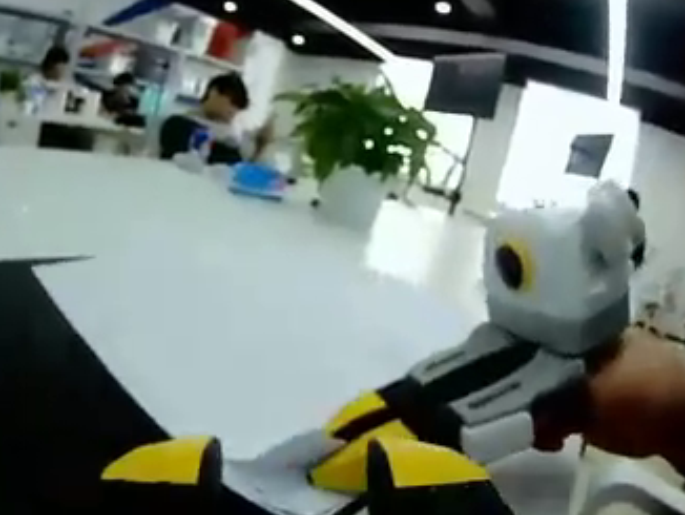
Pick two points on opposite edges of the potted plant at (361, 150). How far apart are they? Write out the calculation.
Real size ≈ 26.0 cm
Edge pixels: (314, 166), (434, 127)
Size in pixels = √((434 - 314)² + (166 - 127)²) = 126 px
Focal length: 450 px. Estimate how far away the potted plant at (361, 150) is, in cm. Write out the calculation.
Distance from the camera = focal length × real size / size in pixels = 450 × 26.0 / 126 = 92.9 cm
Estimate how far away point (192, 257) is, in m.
0.470
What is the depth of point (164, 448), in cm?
9.6
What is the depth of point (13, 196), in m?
0.519
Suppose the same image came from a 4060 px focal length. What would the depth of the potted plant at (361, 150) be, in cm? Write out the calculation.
Distance from the camera = focal length × real size / size in pixels = 4060 × 26.0 / 126 = 837.8 cm
